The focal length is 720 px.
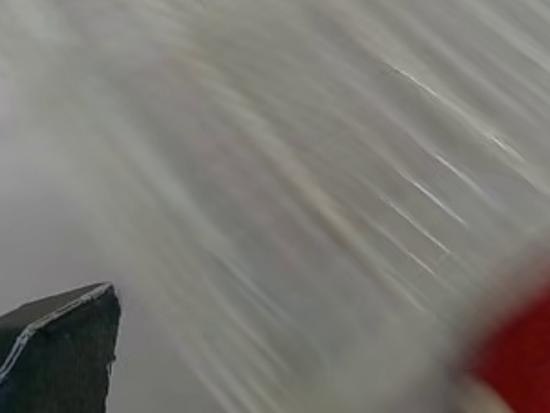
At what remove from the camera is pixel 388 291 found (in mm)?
242

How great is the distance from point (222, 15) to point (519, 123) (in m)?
0.134

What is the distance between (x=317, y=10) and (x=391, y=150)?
0.265ft

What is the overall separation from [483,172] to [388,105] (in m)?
0.048

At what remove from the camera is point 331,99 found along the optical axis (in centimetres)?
29.0

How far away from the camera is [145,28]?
0.293m

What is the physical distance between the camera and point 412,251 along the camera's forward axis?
253 mm

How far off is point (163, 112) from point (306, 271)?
0.082 metres

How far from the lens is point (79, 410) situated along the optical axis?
0.087m

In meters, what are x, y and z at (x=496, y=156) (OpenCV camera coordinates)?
(0.089, -0.020, 0.284)

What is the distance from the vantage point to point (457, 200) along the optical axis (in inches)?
10.60

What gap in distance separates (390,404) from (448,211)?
0.266 feet

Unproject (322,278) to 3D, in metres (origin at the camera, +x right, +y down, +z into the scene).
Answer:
(0.016, 0.025, 0.241)

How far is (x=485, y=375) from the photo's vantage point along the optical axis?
0.211 m

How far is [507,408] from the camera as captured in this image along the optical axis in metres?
0.193

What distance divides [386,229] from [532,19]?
0.488ft

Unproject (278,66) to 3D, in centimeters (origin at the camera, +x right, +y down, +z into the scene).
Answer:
(0.1, -5.7, 29.6)

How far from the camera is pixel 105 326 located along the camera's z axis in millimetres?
98
